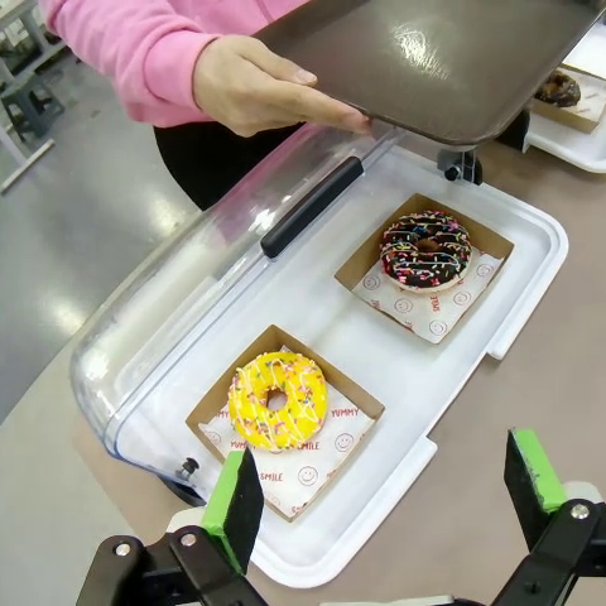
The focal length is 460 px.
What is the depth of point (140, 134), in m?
2.254
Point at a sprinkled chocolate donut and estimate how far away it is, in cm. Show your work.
Location: (426, 251)
Opposite edges: (381, 251), (471, 251)
Size in pixels = 471 − 381 = 90 px
True size ≈ 9.1 cm
Depth = focal length × true size ÷ size in pixels = 460 × 9.1 ÷ 90 = 46.5 cm
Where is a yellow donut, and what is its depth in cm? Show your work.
Location: (285, 428)
Opposite edges: (277, 352), (277, 451)
Size in pixels = 451 − 352 = 99 px
True size ≈ 9.1 cm
Depth = focal length × true size ÷ size in pixels = 460 × 9.1 ÷ 99 = 42.3 cm
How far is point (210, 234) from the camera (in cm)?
29.5
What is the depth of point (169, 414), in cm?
42.9
